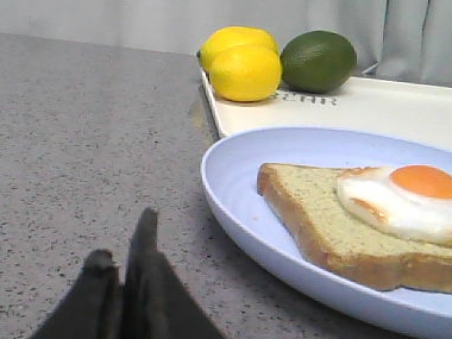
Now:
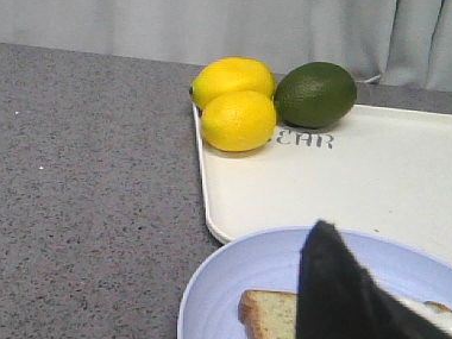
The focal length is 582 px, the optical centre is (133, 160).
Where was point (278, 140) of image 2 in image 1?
[284, 99]
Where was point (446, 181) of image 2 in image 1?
[449, 128]
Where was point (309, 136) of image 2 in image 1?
[313, 97]
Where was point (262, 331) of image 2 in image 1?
[282, 184]
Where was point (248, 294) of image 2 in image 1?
[266, 165]
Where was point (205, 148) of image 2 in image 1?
[214, 98]
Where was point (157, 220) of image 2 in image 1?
[172, 138]
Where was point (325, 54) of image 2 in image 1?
hidden
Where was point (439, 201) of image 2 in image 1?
[443, 139]
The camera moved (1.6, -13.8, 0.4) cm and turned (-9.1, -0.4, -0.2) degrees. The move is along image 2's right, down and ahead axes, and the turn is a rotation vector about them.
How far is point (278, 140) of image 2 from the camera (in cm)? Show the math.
Match in image 1: (284, 99)
Lens distortion: small
Corrected for the turn = (284, 99) rotated by (9.1, 0.4, 0.2) degrees = (293, 3)
Parallax in y = 3 - 140 = -137 px
Pixels from centre = 3 - 160 = -157 px
Depth = (focal length * move down - pixels from centre * move ahead) / parallax = (582 * (-13.8) - (-157) * 0.4) / (-137) = (-8031.6 - (-62.8)) / (-137) = -7968.8 / (-137) = 58.2 cm
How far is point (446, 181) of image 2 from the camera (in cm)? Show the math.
Match in image 1: (449, 128)
Lens distortion: small
Corrected for the turn = (449, 128) rotated by (9.1, 0.4, 0.2) degrees = (461, 35)
Parallax in y = 35 - 181 = -146 px
Pixels from centre = 35 - 160 = -125 px
Depth = (focal length * move down - pixels from centre * move ahead) / parallax = (582 * (-13.8) - (-125) * 0.4) / (-146) = (-8031.6 - (-50)) / (-146) = -7981.6 / (-146) = 54.7 cm
